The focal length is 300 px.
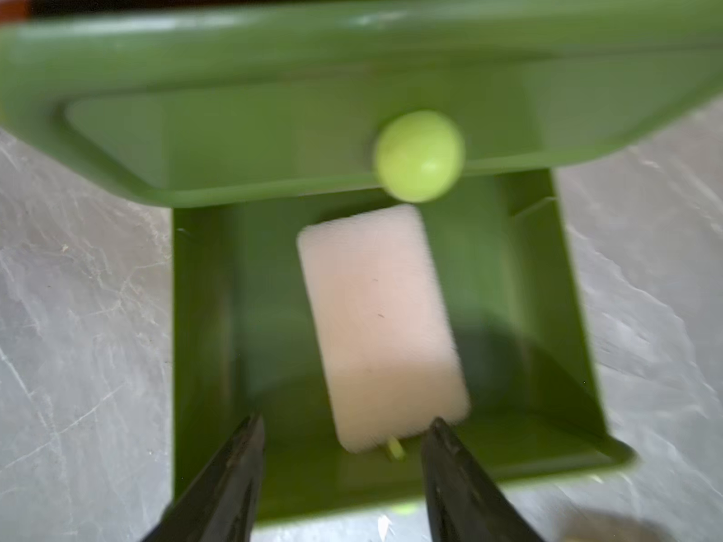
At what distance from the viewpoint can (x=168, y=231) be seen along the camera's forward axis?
18.6 centimetres

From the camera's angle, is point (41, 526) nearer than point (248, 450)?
No

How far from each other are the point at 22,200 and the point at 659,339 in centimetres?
42.7

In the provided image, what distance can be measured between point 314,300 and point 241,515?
95mm

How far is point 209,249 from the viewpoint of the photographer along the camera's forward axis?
0.539ft

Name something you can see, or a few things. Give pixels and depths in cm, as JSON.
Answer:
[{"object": "pale sponge", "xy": [380, 323], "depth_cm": 16.4}]

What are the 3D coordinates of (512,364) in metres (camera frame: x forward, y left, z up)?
(0.201, -0.094, -0.055)

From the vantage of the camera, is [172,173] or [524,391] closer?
[172,173]

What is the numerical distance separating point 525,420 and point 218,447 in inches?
6.78

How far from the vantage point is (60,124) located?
0.061 m

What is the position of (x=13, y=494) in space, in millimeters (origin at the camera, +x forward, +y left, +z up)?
(153, 190, -115)

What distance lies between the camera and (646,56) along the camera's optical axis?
7.6 cm

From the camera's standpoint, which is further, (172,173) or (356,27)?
(172,173)

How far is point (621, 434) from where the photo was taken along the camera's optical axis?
0.678 ft

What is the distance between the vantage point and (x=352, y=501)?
12.2cm

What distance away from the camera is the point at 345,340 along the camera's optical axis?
162 millimetres

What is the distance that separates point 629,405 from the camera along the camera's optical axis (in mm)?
210

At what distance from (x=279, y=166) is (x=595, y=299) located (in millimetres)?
227
